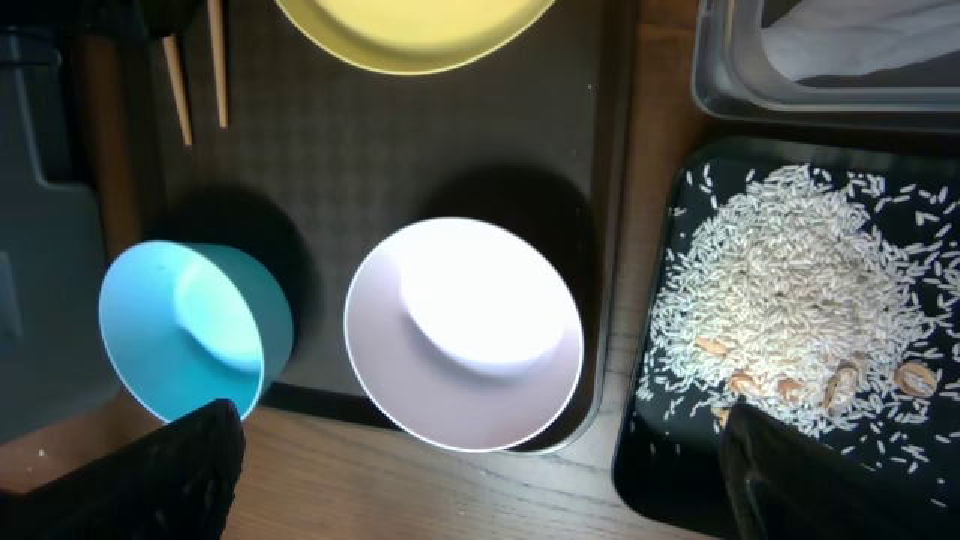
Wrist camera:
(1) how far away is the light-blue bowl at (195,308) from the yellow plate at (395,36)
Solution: 0.226 metres
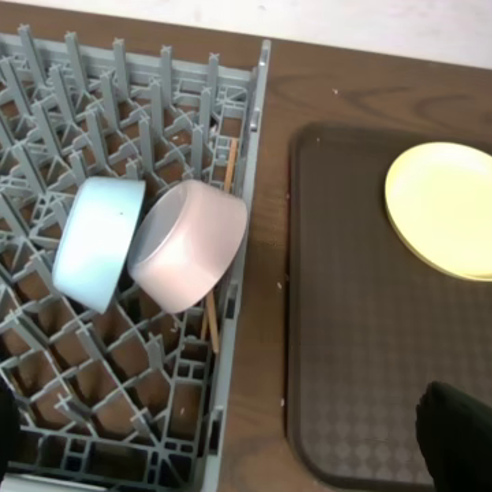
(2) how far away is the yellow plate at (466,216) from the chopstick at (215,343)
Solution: 0.360 metres
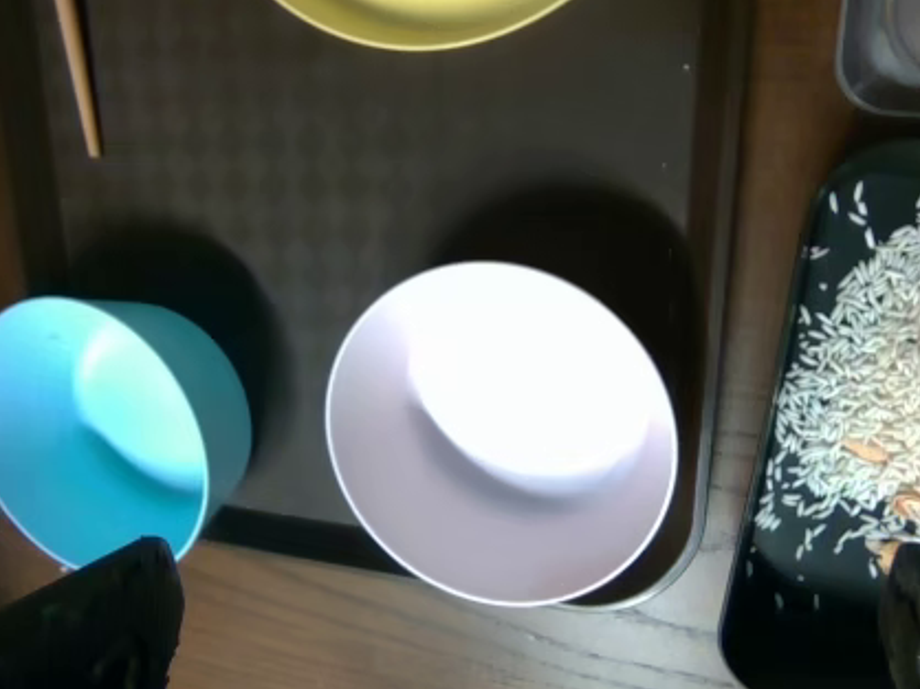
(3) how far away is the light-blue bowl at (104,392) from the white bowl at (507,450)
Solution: 0.197 metres
